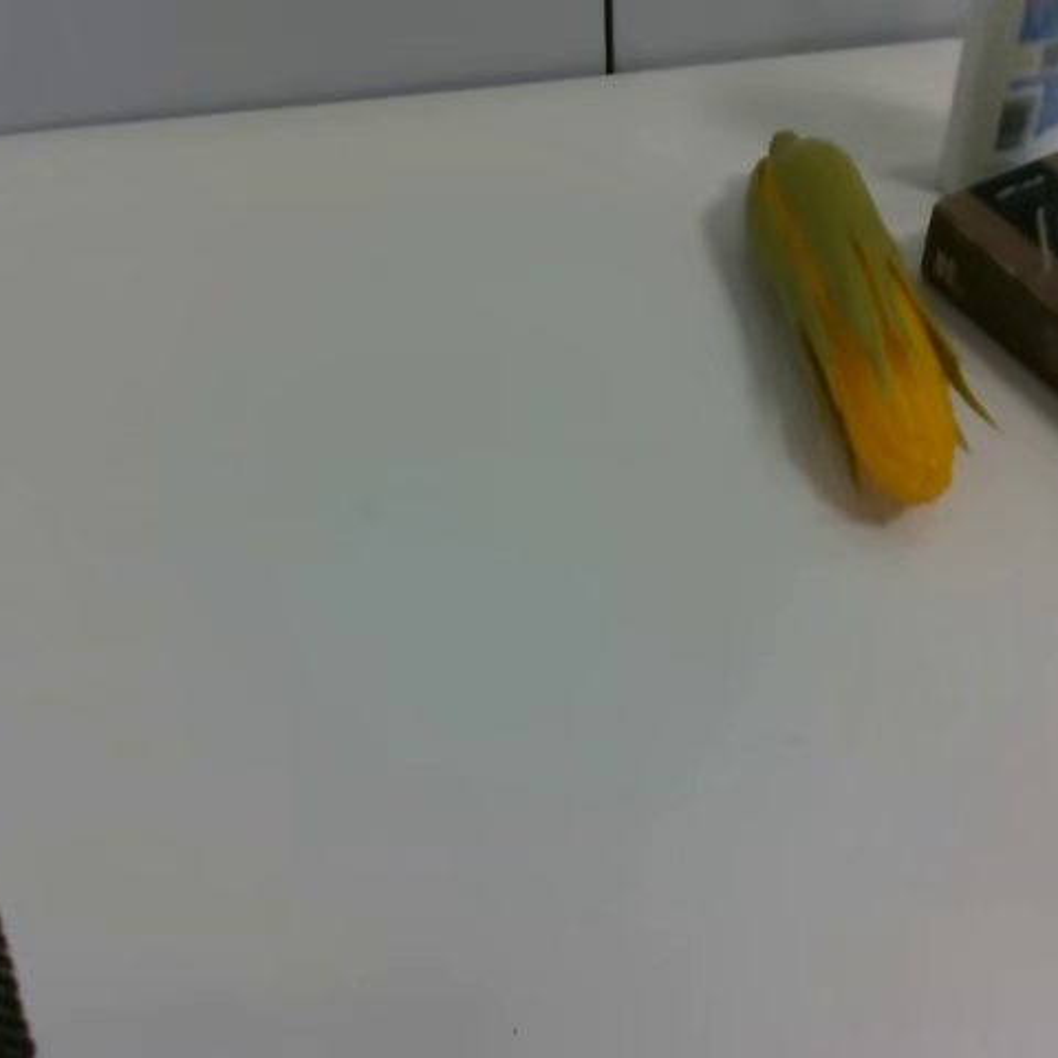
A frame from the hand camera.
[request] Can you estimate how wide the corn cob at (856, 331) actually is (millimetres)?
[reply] ~47mm
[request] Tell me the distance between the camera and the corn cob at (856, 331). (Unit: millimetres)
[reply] ~509mm
